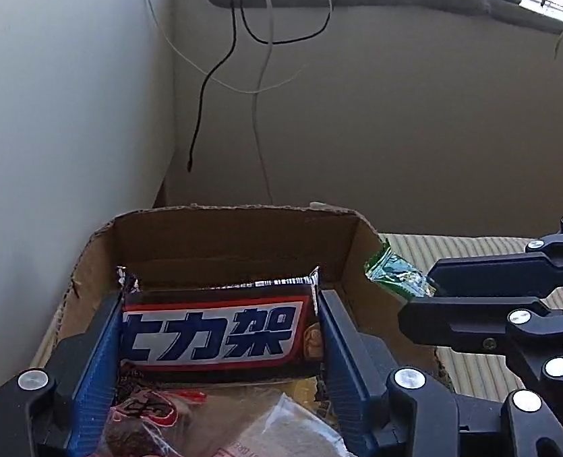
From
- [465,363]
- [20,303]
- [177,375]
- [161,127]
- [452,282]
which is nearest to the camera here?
[177,375]

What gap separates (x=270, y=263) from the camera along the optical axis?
0.280m

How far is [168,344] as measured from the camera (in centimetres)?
10.2

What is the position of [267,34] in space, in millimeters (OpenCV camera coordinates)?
(-14, -268, 532)

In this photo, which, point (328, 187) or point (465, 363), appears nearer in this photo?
point (465, 363)

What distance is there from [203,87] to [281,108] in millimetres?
118

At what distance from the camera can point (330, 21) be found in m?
0.533

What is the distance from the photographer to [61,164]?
0.261 m

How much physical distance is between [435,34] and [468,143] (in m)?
0.193

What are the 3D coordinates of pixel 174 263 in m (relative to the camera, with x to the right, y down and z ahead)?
(-0.070, 0.024, 0.267)

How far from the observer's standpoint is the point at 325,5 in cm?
51.8

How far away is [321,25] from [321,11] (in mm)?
21

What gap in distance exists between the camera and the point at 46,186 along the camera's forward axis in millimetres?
242

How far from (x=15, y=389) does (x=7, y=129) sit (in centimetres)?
17.6

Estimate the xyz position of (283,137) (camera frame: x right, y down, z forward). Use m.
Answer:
(0.004, -0.138, 0.619)

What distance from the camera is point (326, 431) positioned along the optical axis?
0.175 metres

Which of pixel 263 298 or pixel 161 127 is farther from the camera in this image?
pixel 161 127

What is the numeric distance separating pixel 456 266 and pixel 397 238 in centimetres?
19.2

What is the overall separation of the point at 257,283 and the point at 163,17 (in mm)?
484

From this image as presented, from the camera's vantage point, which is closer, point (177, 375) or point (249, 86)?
point (177, 375)

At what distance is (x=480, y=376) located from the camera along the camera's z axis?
0.802 ft

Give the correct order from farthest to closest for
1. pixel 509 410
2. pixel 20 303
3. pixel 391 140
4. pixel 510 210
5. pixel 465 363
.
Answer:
pixel 510 210
pixel 391 140
pixel 465 363
pixel 20 303
pixel 509 410

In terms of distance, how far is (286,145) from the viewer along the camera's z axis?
2.059 ft
